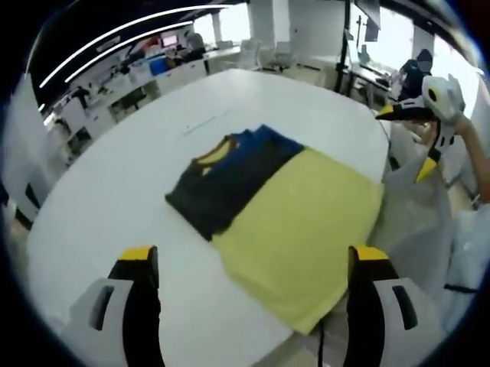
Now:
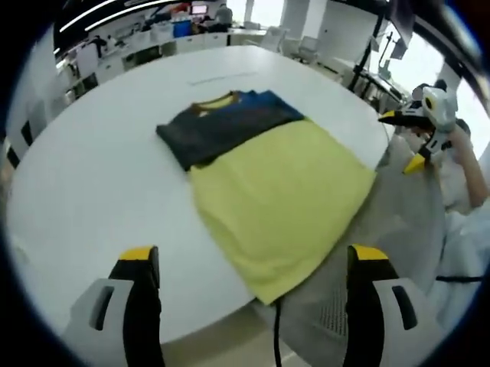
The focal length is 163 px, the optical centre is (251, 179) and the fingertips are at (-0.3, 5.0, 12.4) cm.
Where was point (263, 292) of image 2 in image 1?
[301, 326]
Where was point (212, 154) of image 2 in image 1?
[227, 218]
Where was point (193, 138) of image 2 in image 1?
[204, 203]
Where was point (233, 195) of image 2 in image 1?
[258, 253]
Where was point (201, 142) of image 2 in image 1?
[213, 206]
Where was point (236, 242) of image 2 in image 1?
[269, 292]
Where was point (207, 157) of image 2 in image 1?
[223, 222]
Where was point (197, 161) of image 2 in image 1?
[216, 229]
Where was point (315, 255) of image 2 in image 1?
[341, 282]
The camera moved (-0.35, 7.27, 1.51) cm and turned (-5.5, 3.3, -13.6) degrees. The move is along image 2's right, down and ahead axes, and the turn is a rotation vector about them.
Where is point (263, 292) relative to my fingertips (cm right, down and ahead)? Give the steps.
In image 1: (301, 326)
Lens distortion: too large to triangulate
Depth ≈ 17.0 cm
Right of the camera ≈ 1.5 cm
Down from the camera ≈ 14.4 cm
From the fingertips = (right, down, depth) - fingertips = (1.5, 14.4, 17.0) - (-0.3, 5.0, 12.4) = (1.8, 9.4, 4.6) cm
Between the fingers? no
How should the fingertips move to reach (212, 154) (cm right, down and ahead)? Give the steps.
In image 1: (227, 218)
Lens distortion: small
With the camera's turn undone = (227, 218) rotated by (5.5, -3.3, 13.6) degrees = (211, 195)
Disparity in y = 195 - 154 = 41 px
Pixels from centre = 195 - 179 = 16 px
Depth = (focal length · move down - pixels from centre · move ahead) / disparity = (163 · 7.27 - 16 · 1.51) / 41 = (1185.01 - 24.16) / 41 = 1160.85 / 41 = 28.3 cm
Right of the camera ≈ -7.0 cm
Down from the camera ≈ -4.5 cm
From the fingertips = (right, down, depth) - fingertips = (-7.0, -4.5, 28.3) - (-0.3, 5.0, 12.4) = (-6.7, -9.5, 15.9) cm
Between the fingers? no
